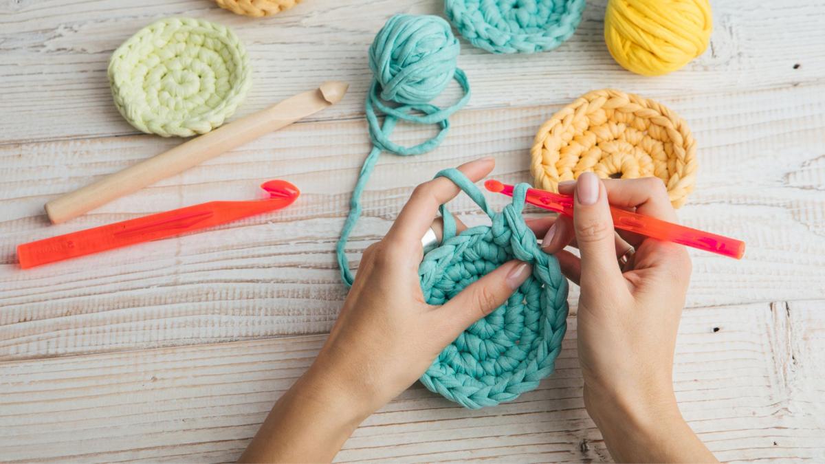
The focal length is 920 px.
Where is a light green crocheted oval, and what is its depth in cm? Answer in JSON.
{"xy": [179, 76], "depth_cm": 49.7}
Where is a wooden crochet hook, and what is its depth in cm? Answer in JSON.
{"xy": [193, 152], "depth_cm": 47.6}
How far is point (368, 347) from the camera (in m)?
0.403
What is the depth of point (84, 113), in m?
0.500
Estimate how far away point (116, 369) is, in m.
0.452
